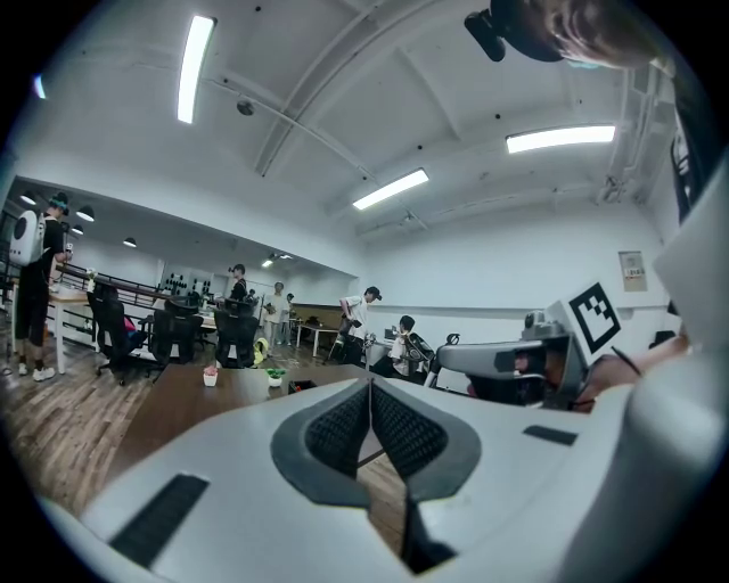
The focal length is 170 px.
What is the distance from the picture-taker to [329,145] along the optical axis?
1.65 m

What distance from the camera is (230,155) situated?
2055 mm

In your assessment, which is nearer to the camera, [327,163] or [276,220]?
[327,163]

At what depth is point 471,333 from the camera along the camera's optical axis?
98.23 inches

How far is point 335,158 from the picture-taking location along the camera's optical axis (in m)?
2.29

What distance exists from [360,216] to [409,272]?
164.7 centimetres

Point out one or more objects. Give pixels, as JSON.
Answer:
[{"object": "pen holder", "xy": [300, 386]}]

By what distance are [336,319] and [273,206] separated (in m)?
3.11

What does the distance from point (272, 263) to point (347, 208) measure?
11.430 ft

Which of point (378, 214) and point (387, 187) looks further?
point (378, 214)

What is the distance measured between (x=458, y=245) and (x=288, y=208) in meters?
3.23

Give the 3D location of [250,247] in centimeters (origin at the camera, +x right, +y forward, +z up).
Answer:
(-367.4, 473.2, 139.9)

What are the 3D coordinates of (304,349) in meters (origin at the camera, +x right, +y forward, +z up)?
(-1.814, 4.744, -1.681)

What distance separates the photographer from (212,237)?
163.36 inches

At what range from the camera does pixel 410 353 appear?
2000 mm

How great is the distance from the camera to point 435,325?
9.532 feet

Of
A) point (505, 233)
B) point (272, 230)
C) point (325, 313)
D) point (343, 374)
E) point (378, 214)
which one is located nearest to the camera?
point (343, 374)

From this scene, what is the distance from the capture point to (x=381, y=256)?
12.764 ft
